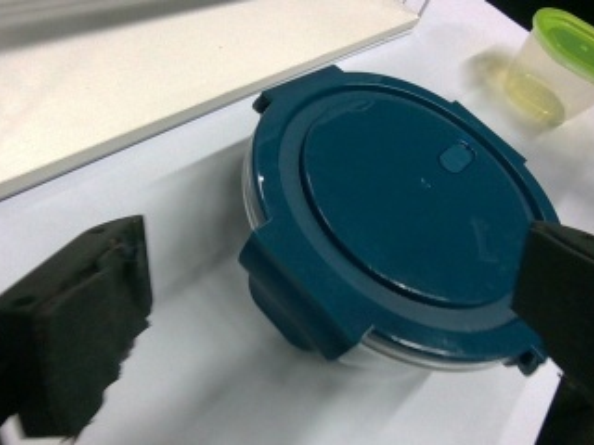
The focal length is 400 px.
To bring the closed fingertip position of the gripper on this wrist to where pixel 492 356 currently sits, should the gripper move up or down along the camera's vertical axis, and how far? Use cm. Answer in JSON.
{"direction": "down", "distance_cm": 3.9}

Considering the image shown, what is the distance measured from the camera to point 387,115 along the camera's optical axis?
7.56 inches

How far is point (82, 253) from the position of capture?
0.239 feet

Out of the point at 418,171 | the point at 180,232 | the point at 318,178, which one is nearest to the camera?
the point at 318,178

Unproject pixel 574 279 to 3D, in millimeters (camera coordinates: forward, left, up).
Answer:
(74, -51, -10)

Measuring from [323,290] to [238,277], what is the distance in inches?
3.04

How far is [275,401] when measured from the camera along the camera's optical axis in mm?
172

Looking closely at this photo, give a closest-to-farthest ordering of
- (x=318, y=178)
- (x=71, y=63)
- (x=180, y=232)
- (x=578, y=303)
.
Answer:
(x=578, y=303), (x=318, y=178), (x=180, y=232), (x=71, y=63)

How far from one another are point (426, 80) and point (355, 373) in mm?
272

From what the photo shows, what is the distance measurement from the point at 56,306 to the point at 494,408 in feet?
0.70

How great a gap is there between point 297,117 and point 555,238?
4.63 inches

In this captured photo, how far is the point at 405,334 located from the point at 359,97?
4.61 inches

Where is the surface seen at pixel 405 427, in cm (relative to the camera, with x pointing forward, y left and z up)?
(18.3, -5.0, -9.4)

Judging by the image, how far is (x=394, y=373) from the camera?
0.642 feet

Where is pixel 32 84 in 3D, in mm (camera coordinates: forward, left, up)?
(207, 138, 72)

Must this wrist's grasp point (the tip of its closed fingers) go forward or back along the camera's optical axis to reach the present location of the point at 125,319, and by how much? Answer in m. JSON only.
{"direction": "back", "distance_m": 0.035}

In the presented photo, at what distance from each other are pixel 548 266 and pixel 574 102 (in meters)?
0.35

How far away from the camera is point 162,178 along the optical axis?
21.7 centimetres

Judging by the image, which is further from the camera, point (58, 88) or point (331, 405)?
point (58, 88)

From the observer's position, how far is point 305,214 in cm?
14.8

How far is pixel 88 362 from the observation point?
6.8 cm

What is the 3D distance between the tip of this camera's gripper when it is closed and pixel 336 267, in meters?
0.03

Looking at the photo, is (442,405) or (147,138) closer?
(442,405)

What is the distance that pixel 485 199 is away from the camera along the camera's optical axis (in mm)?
181

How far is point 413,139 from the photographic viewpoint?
0.19m

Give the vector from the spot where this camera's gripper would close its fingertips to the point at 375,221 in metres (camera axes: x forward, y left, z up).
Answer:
(0.040, -0.021, 0.008)
